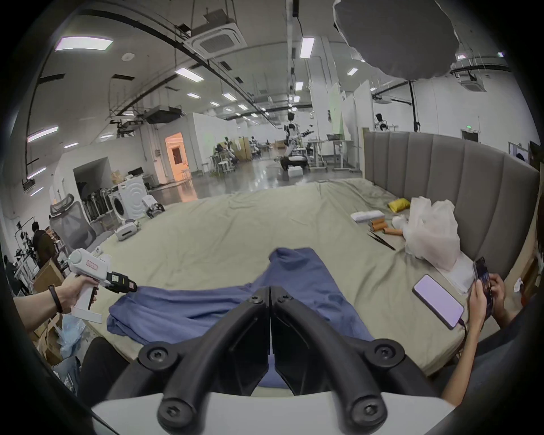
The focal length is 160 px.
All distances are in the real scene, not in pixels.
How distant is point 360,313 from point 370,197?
2.168 feet

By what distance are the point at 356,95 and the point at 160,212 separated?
3.72 metres

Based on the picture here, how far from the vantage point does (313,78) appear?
436.5cm

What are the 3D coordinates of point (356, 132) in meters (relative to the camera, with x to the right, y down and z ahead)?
(1.813, -1.848, 2.864)

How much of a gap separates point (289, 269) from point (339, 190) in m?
0.67

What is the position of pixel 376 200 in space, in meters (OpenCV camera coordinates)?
(0.526, -0.089, 0.703)

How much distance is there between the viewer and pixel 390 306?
0.846 ft

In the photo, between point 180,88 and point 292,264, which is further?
point 180,88

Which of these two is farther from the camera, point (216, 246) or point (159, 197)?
point (159, 197)

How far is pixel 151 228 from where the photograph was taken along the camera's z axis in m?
0.85

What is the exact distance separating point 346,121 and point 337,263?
4069 mm

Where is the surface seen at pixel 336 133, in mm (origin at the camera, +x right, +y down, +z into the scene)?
(1601, -2116, 3470)

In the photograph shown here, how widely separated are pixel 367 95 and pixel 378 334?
9.943ft

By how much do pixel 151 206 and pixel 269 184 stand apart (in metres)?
2.51

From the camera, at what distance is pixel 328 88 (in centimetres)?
440.7

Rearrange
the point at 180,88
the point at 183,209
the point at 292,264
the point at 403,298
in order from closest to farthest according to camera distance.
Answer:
the point at 403,298
the point at 292,264
the point at 183,209
the point at 180,88

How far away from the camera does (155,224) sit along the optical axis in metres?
0.90

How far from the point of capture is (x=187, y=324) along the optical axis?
279 millimetres

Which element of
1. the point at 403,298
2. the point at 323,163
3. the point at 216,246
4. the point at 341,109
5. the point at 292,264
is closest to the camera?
the point at 403,298

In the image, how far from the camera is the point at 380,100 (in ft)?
20.36

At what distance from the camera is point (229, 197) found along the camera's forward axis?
1.11 m

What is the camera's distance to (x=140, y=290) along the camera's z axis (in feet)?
1.20

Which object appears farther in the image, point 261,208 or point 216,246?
point 261,208
